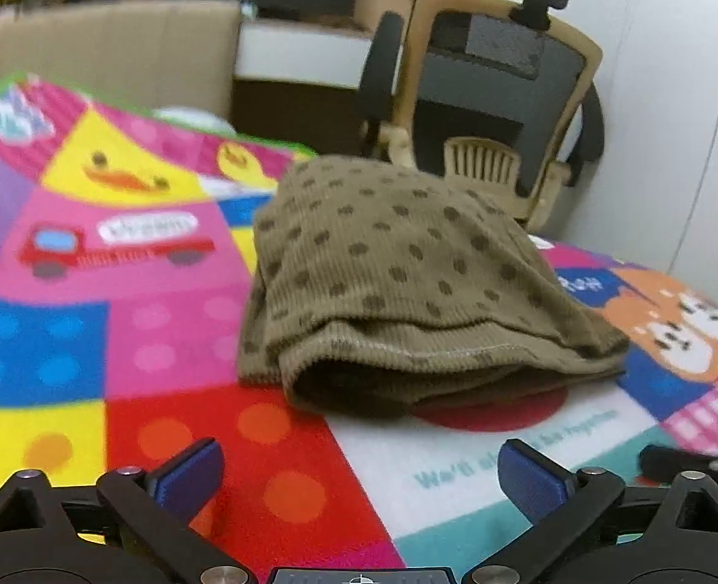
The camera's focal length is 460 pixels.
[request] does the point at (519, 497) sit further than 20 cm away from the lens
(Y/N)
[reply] N.
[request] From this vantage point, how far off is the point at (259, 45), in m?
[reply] 1.132 m.
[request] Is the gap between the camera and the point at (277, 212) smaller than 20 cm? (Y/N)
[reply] N.
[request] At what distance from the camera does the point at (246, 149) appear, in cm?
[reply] 76.4 cm.
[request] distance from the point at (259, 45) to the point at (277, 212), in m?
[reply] 1.096 m.
